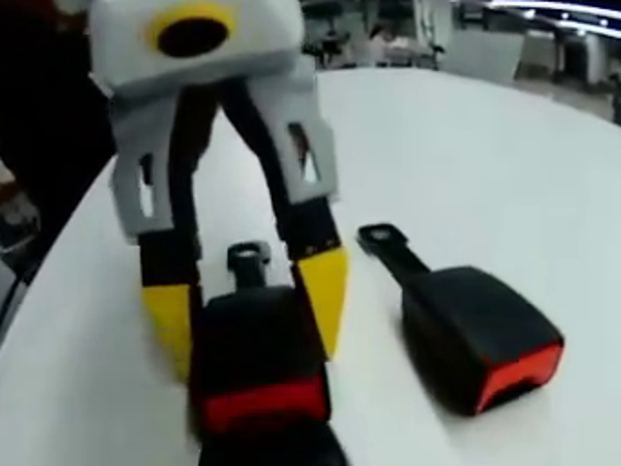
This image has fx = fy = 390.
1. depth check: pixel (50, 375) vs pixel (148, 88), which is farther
I'd go with pixel (50, 375).
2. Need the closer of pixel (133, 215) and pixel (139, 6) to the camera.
Pixel (139, 6) sits closer.
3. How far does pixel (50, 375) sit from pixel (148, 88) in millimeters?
Around 158 mm.
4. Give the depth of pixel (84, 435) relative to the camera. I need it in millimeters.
131 mm or so.
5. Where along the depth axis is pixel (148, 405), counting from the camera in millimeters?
I'd say 148 mm.
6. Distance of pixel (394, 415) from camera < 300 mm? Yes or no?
yes
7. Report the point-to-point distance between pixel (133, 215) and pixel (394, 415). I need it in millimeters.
136 mm
